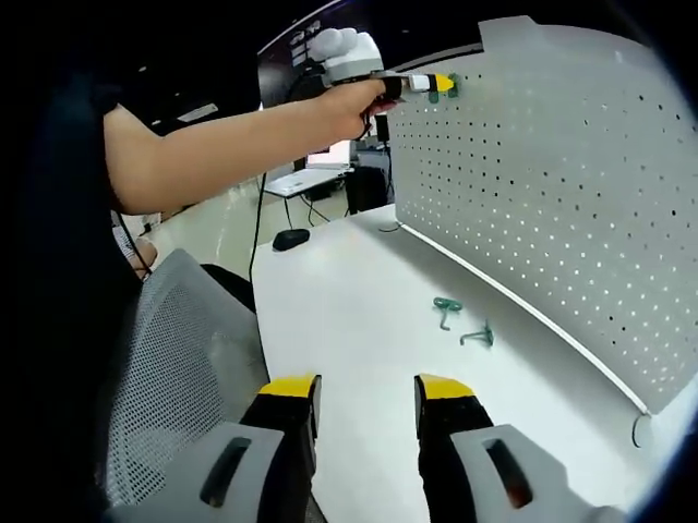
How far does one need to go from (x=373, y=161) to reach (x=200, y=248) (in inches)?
111.81

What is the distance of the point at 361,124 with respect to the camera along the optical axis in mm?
237

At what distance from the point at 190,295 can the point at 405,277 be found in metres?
0.345

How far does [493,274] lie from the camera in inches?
13.58

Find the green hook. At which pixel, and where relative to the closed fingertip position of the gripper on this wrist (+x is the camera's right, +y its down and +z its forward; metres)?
[453,88], offset (0.131, -0.336, 0.132)

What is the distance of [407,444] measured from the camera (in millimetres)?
175

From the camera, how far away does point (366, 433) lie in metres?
0.191

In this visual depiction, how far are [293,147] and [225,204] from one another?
6.064m

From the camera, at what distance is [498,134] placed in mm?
236

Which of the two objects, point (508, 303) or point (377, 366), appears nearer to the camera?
point (377, 366)

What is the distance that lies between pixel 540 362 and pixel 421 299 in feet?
0.683

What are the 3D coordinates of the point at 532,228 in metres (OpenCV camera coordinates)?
(0.230, -0.053, 0.247)

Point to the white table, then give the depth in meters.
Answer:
[349,294], 0.384 meters

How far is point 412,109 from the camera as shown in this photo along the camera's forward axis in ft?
1.198

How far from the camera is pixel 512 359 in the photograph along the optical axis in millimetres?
231

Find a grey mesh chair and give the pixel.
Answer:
(175, 371)

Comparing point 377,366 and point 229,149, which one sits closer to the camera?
point 229,149

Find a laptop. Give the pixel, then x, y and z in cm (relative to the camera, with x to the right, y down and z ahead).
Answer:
[300,180], at (-22.6, -31.7, 77.4)

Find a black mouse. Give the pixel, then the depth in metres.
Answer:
[289,238], 0.553 metres

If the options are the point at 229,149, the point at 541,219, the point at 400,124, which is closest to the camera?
the point at 229,149

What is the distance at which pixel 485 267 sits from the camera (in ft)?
1.173

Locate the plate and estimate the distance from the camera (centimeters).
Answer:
[545, 185], 20.5 centimeters

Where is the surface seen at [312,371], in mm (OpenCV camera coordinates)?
(-63, 130, 265)
